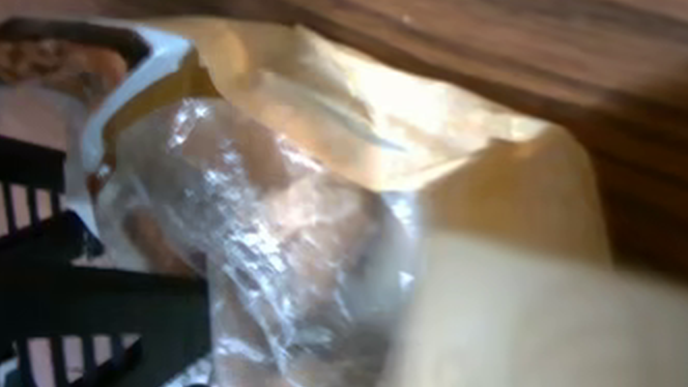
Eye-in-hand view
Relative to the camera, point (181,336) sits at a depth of 13cm.
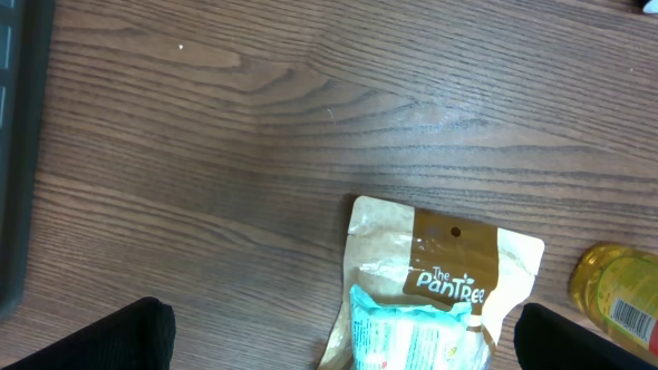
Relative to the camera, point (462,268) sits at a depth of 24cm.
